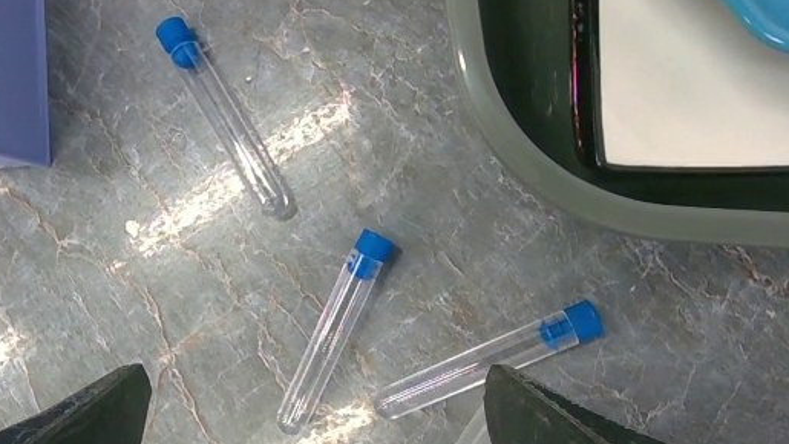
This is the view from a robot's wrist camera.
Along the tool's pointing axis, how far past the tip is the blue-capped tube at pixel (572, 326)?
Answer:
Approx. 44 mm.
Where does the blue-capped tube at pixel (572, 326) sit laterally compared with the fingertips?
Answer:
88 mm right.
